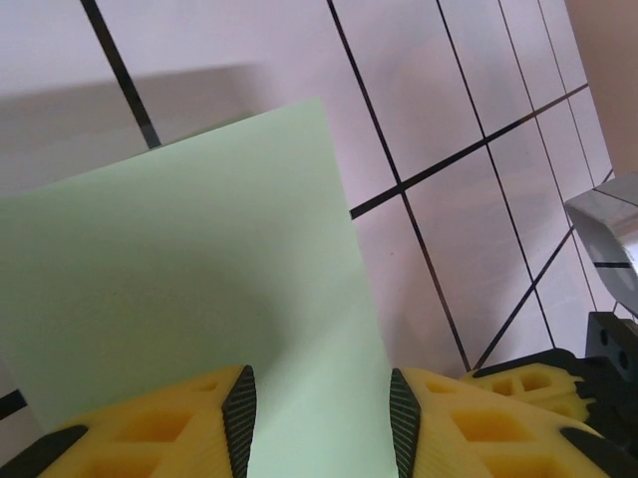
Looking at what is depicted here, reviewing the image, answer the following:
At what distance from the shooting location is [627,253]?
0.117 metres

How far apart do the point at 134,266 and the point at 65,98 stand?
0.156 feet

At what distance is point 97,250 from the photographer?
8.4cm

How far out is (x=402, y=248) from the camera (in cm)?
17.4

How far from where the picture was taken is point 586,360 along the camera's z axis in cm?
15.0

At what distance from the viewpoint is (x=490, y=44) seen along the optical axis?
272 mm

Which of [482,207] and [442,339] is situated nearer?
[442,339]

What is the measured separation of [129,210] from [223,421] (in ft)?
0.170

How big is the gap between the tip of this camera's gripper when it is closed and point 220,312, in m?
0.030

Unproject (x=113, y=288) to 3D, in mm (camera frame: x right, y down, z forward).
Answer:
(-44, 10, 84)

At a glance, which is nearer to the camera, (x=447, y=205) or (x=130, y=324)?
(x=130, y=324)

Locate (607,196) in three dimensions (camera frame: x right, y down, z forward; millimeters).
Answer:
(90, -14, 120)

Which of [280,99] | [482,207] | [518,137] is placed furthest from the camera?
[518,137]

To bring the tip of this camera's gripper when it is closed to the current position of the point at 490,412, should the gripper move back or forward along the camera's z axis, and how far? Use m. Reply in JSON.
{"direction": "back", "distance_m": 0.025}

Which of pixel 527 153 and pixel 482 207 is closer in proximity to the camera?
pixel 482 207

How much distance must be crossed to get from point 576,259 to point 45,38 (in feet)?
1.194

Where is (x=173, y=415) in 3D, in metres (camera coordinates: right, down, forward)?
(-0.025, 0.031, 0.069)

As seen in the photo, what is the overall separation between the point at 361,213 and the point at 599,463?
0.116 meters

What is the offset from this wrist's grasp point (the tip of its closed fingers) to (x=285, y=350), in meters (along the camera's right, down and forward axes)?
(-0.010, -0.003, 0.018)

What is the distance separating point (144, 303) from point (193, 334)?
13 millimetres

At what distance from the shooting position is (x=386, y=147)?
0.177m

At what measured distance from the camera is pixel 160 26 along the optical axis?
0.116 m

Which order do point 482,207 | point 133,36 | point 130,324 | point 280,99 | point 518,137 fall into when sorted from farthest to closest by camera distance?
point 518,137 > point 482,207 > point 280,99 > point 133,36 > point 130,324

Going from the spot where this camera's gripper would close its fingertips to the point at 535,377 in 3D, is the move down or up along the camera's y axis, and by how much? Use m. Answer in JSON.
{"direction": "down", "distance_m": 0.019}

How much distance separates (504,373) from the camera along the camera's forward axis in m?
0.158

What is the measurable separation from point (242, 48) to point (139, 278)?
0.293 ft

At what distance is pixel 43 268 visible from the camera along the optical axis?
7.9 centimetres
